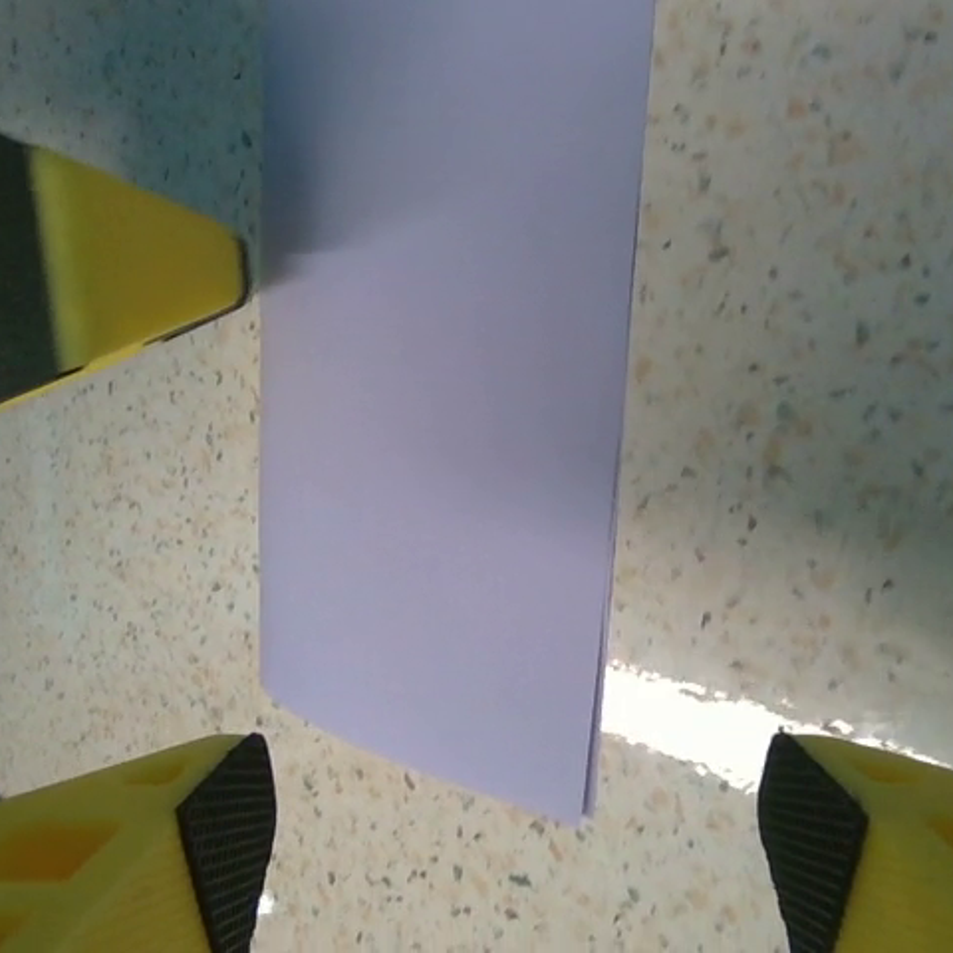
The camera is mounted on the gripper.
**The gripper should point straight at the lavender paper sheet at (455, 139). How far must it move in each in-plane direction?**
left by 12 mm, up by 66 mm

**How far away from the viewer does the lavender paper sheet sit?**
154 mm

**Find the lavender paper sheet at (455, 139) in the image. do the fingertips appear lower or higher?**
lower

